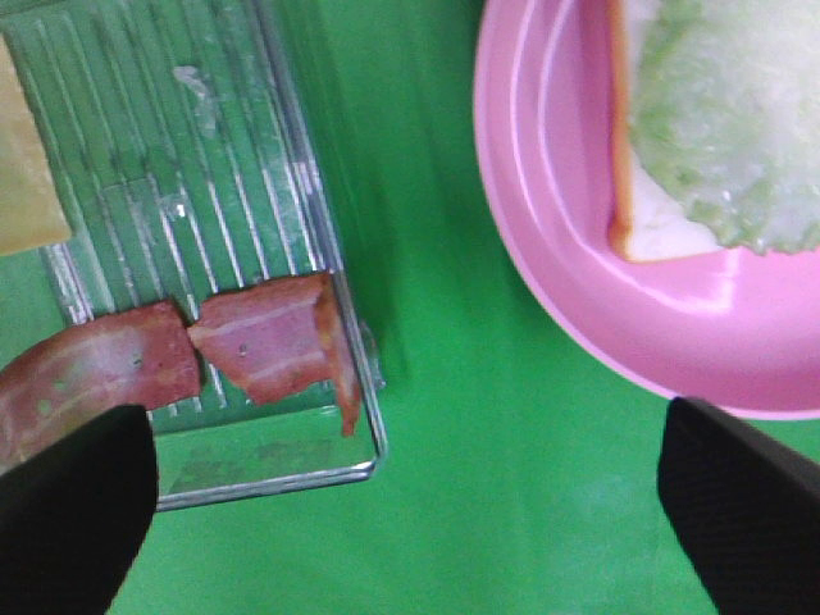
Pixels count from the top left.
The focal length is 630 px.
**Is the closest approach of the TCP's axis to the bread slice at [650, 227] within 5 centimetres?**
No

**Tell me the end-effector-frame translation to the cheese at [32, 221].**
Left: 13.9 centimetres; up: 0.8 centimetres; forward: 13.2 centimetres

**Is the bread slice at [650, 227] beyond where the jaws end up after a 5 centimetres advance along their pointing direction?**
Yes

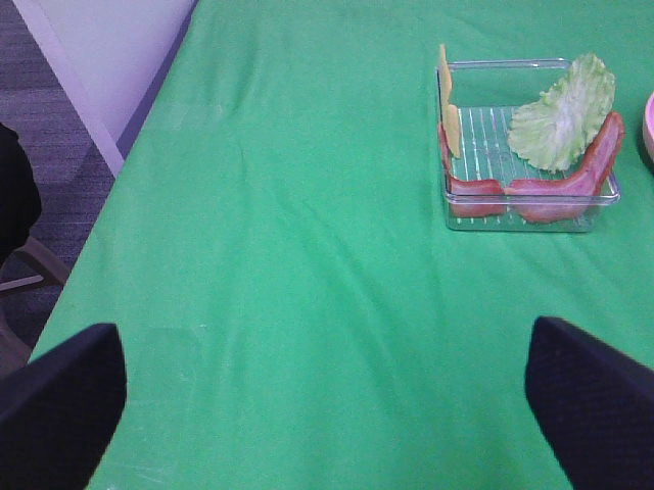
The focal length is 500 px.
**Is the lettuce beyond where the jaws end up after a 25 centimetres advance along their pointing direction?**
Yes

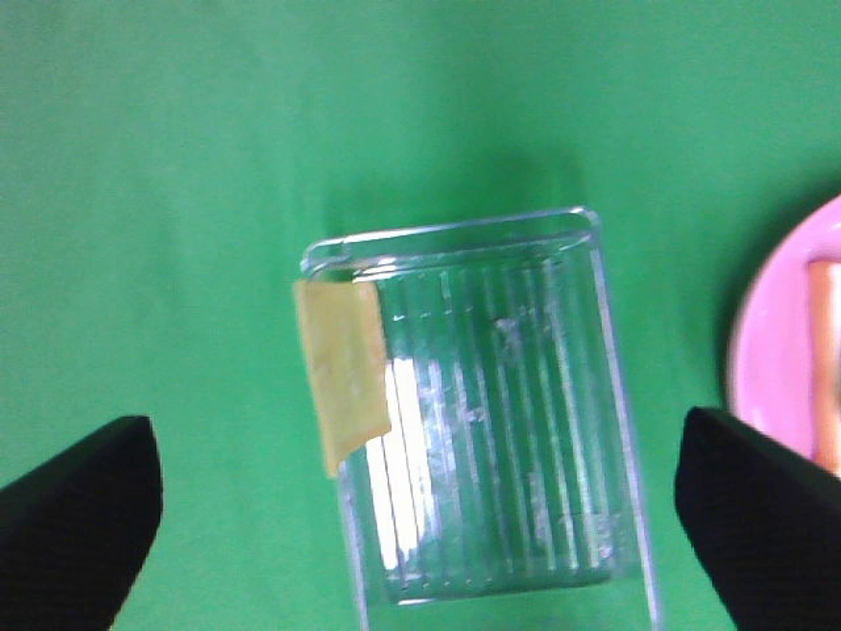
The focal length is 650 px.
**Is the plate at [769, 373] beyond where the jaws end up after a 30 centimetres advance along their pointing direction?**
No

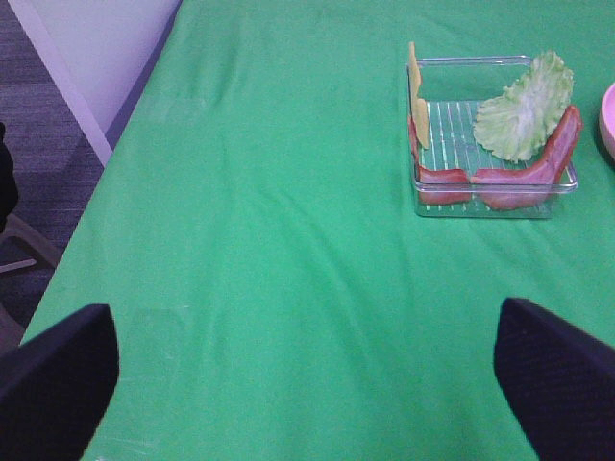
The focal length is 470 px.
**Is the lettuce beyond where the jaws end up after a 20 centimetres advance along their pointing direction?**
Yes

